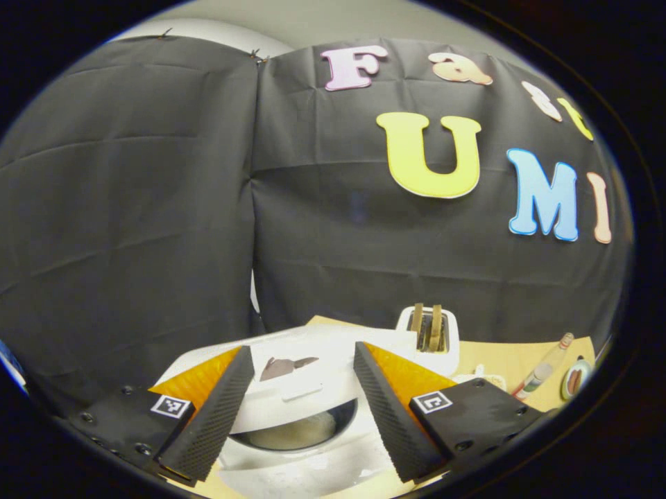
> Next: point (197, 275) or point (254, 242), which is closer to the camera?
point (197, 275)
> does point (352, 264) sit closer to the lens than the toaster near (430, 336) does
Yes or no? Not visible? Then just say "null".
no
> closest to cam between point (173, 285) and point (254, 233)?
point (173, 285)
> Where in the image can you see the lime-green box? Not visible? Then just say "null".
null
